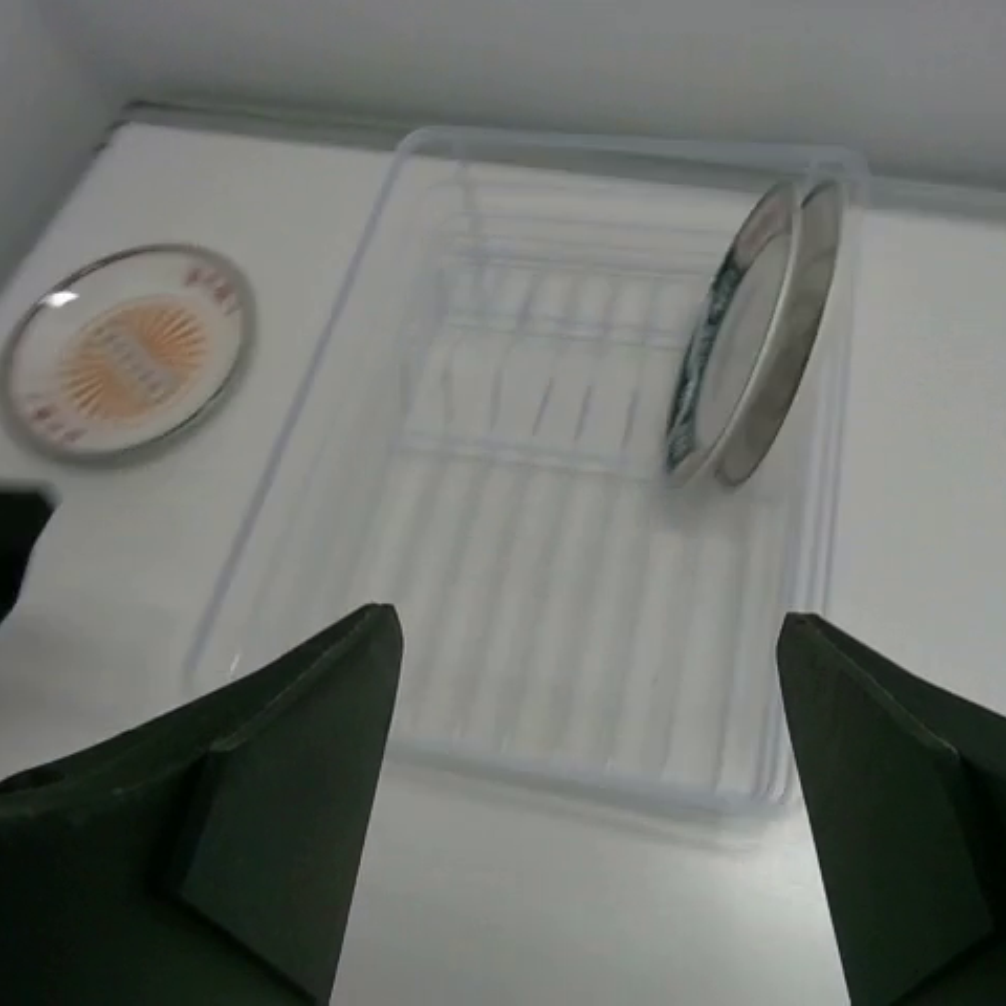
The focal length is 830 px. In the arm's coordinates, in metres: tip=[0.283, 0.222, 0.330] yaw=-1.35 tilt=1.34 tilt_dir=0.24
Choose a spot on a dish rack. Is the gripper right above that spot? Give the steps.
Dish rack: pixel (464, 476)
Spot straight below the gripper: (649, 840)
Error right in the image ~ -0.117 m
Error up in the image ~ 0.233 m
Image right, in the arm's axes = (cos(yaw), sin(yaw)) = (cos(-1.35), sin(-1.35)) = (0.219, -0.976)
Image up, in the arm's axes = (-sin(yaw), cos(yaw)) = (0.976, 0.219)
Move = error right * image right + error up * image up = -0.117 * (0.219, -0.976) + 0.233 * (0.976, 0.219) = (0.202, 0.165) m
Target = tip + move = (0.283, 0.222) + (0.202, 0.165) = (0.485, 0.387) m
Length of the move = sqrt(0.202**2 + 0.165**2) = 0.261 m
Lined up (within 0.02 m)? 0.261 >= 0.02, so no
